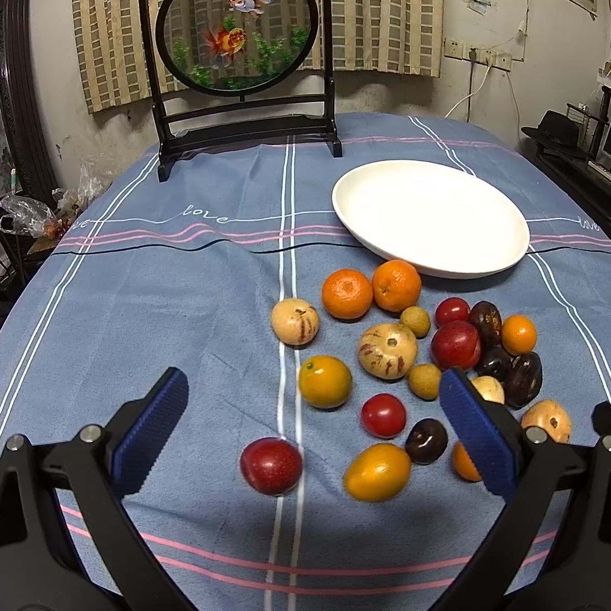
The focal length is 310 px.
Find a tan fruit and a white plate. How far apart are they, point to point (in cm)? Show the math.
Tan fruit: pixel (293, 318), depth ≈ 24.2 cm
White plate: pixel (433, 216), depth ≈ 38.3 cm
Gap in the image plane ≈ 21.0 cm
Depth gap = 38.3 − 24.2 = 14.1 cm
Distance = √(gap in the image plane² + depth gap²) = √(21.0² + 14.1²) = 25.3 cm
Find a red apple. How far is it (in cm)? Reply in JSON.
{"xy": [271, 464], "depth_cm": 15.5}
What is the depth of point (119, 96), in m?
0.890
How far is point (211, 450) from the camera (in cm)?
18.9
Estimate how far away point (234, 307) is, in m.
0.286
